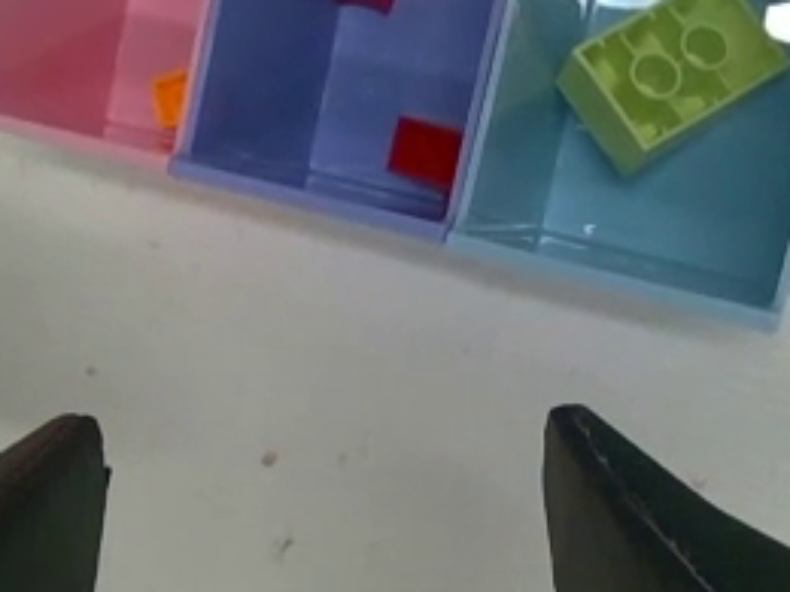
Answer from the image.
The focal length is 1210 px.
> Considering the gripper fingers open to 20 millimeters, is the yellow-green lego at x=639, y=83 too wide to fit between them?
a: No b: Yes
b: Yes
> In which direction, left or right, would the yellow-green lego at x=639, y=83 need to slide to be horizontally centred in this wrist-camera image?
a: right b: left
b: left
